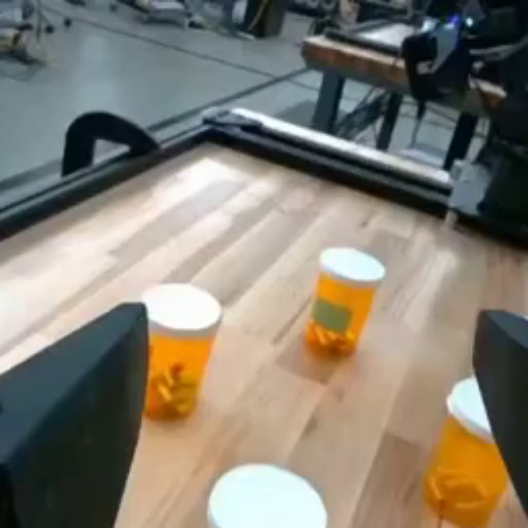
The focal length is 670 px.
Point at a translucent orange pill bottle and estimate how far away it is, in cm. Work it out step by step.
Position in the image: (350, 280)
Edges: (336, 354), (356, 251)
Apparent size = sqrt((356 - 336)^2 + (354 - 251)^2) = 105 px
Actual size: about 7.3 cm
Depth = focal length * actual size / apparent size = 670 * 7.3 / 105 = 46.6 cm
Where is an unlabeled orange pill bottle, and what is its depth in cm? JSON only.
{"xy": [469, 475], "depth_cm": 33.6}
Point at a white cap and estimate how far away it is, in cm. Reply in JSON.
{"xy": [268, 518], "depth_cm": 24.4}
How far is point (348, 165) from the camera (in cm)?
80.6
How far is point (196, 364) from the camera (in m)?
0.365
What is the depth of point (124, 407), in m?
0.090
